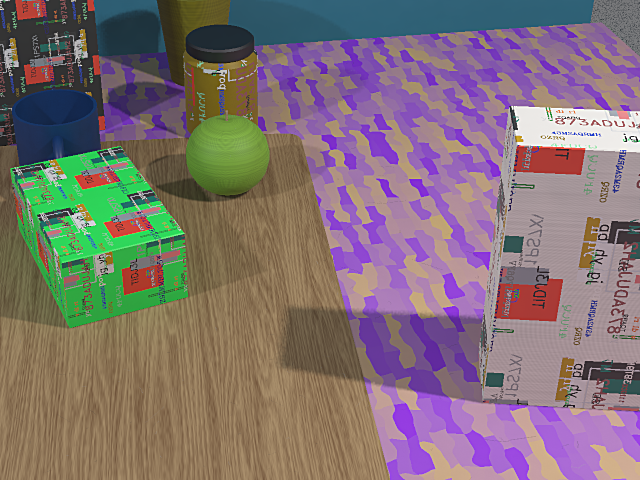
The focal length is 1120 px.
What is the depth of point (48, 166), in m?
1.022
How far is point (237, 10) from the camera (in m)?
1.456
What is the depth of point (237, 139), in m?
1.070
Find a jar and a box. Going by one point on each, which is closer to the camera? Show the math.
Jar: pixel (220, 74), depth ≈ 115.3 cm
Box: pixel (99, 235), depth ≈ 92.7 cm
Depths: 92.7 < 115.3
Closer: box
